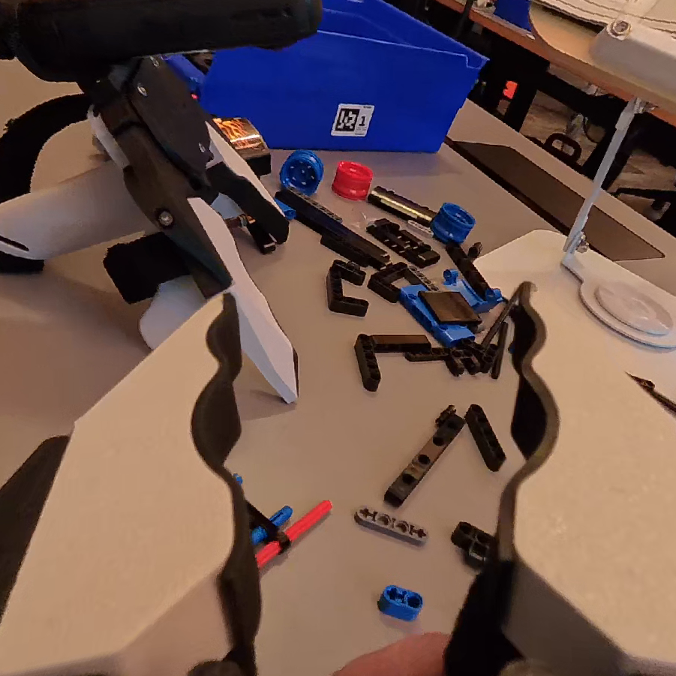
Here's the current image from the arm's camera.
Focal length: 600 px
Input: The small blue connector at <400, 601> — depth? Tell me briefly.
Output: Around 0.218 metres.
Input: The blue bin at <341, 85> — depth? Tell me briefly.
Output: Around 0.524 metres.
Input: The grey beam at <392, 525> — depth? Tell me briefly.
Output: Around 0.245 metres.
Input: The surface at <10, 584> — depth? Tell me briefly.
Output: Around 0.070 metres.
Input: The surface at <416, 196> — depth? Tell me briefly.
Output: Around 0.540 metres.
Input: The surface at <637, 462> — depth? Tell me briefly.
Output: Around 0.082 metres.
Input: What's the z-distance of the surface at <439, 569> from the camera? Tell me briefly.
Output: Approximately 0.238 metres.
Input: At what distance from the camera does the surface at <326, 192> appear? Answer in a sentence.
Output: I'd say 0.497 metres.
